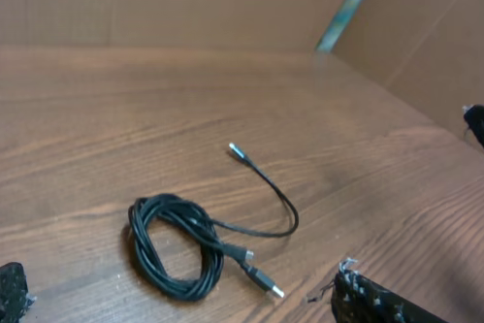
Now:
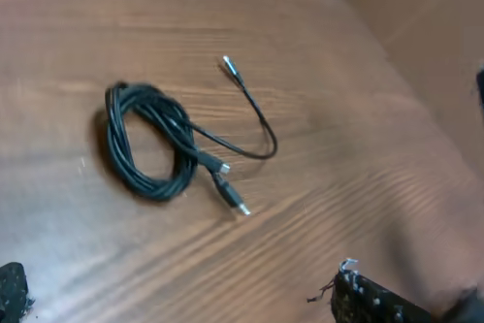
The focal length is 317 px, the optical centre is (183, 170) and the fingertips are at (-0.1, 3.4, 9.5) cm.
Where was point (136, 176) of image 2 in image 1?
[168, 282]
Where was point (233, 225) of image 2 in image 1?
[272, 308]
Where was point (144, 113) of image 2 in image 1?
[166, 218]
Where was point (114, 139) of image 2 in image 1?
[143, 251]
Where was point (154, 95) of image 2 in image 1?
[172, 202]
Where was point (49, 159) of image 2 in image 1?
[89, 281]
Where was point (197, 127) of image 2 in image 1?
[216, 221]
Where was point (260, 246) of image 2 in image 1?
out of view
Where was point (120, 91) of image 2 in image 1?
[141, 206]
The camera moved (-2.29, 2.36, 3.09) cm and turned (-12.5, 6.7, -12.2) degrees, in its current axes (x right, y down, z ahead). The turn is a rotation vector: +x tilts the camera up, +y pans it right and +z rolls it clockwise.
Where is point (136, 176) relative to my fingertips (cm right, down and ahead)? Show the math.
In image 1: (168, 282)
Lens distortion: small
Without the rotation = (168, 282) rotated by (12.5, -6.7, 12.2) degrees = (117, 201)
Shift in y = 201 - 176 = 25 px
Pixels from centre = 201 - 170 = 31 px
Depth = (focal length * move down - pixels from centre * move ahead) / shift = (317 * 2.36 - 31 * 3.09) / 25 = (748.12 - 95.79) / 25 = 652.33 / 25 = 26.1 cm
Right of the camera = (x - centre x) * depth / focal length = (136 - 183) * 26.1 / 317 = -3.9 cm
Down from the camera = (y - centre y) * depth / focal length = (176 - 170) * 26.1 / 317 = 0.5 cm
Offset = (right, down, depth) - fingertips = (-3.9, 0.5, 26.1) - (-0.1, 3.4, 9.5) = (-3.8, -2.9, 16.6) cm
Between the fingers? no
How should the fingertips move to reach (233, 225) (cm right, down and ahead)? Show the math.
In image 1: (272, 308)
Lens distortion: small
Without the rotation = (272, 308) rotated by (12.5, -6.7, 12.2) degrees = (207, 240)
Shift in x = 207 - 233 = -26 px
Pixels from centre = 207 - 183 = 24 px
Depth = (focal length * move right - pixels from centre * move ahead) / shift = (317 * (-2.29) - 24 * 3.09) / (-26) = (-725.93 - 74.16) / (-26) = -800.09 / (-26) = 30.8 cm
Right of the camera = (x - centre x) * depth / focal length = (233 - 183) * 30.8 / 317 = 4.9 cm
Down from the camera = (y - centre y) * depth / focal length = (225 - 170) * 30.8 / 317 = 5.3 cm
Offset = (right, down, depth) - fingertips = (4.9, 5.3, 30.8) - (-0.1, 3.4, 9.5) = (5.0, 1.9, 21.3) cm
Between the fingers? no
